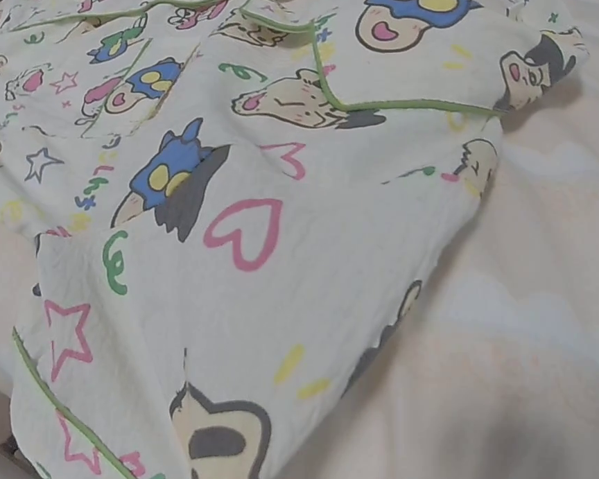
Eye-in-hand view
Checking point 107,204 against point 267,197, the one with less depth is point 267,197.
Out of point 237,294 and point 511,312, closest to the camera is point 237,294.
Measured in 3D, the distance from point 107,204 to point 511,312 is 14.4 centimetres.
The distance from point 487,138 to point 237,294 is 10.4 centimetres.
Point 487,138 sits 12.7 centimetres from the camera.
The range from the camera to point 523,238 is 12.3 centimetres.
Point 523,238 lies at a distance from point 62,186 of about 18.8 centimetres.
